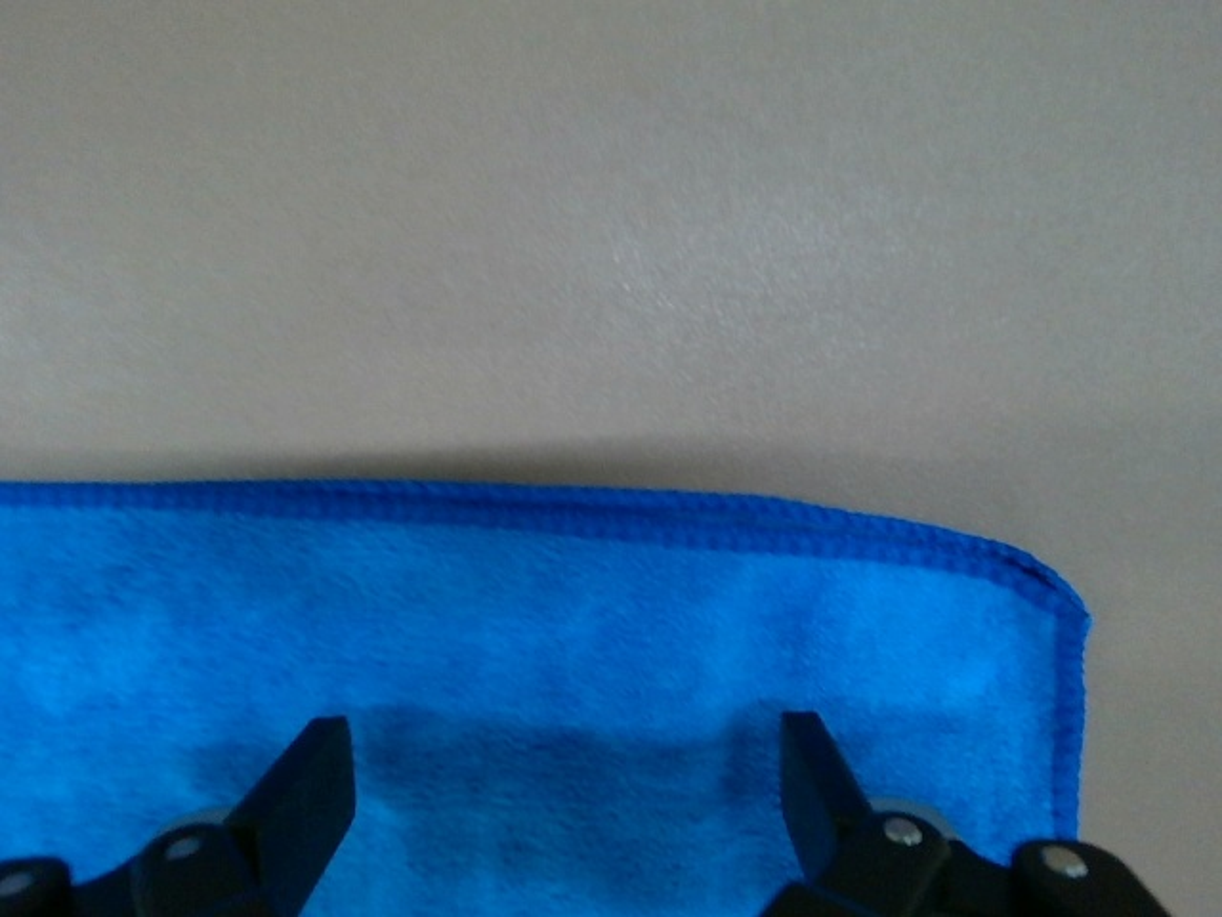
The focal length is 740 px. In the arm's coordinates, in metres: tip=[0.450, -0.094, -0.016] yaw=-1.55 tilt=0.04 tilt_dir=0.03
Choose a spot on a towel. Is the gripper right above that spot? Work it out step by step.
Towel: at (573, 652)
Going straight down, the gripper lands at: (567, 730)
Error right in the image ≈ 0.002 m
Error up in the image ≈ 0.022 m
Image right, in the arm's axes = (cos(yaw), sin(yaw)) = (cos(-1.55), sin(-1.55)) = (0.021, -1.000)
Image up, in the arm's axes = (-sin(yaw), cos(yaw)) = (1.000, 0.021)
Move = error right * image right + error up * image up = 0.002 * (0.021, -1.000) + 0.022 * (1.000, 0.021) = (0.022, -0.002) m
Goal = tip + move = (0.450, -0.094) + (0.022, -0.002) = (0.472, -0.096) m
Distance to move = sqrt(0.022^2 + (-0.002)^2) = 0.022 m
Lined up (within 0.02 m)? 0.022 >= 0.02, so no
